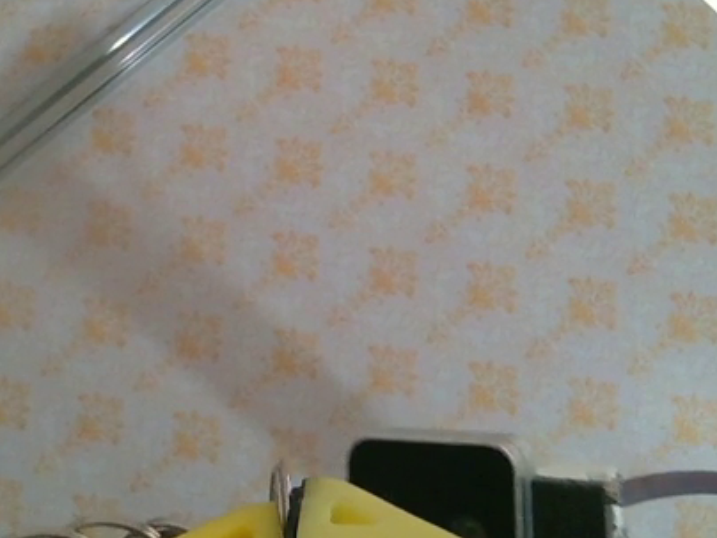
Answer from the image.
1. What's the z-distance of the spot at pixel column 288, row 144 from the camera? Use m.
0.685m
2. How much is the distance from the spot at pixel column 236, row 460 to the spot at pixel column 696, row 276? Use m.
0.466m
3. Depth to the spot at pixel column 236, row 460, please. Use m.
0.653m
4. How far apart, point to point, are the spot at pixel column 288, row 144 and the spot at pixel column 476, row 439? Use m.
0.545m
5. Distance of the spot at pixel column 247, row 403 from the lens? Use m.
0.659m
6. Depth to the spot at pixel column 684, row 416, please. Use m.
0.679m
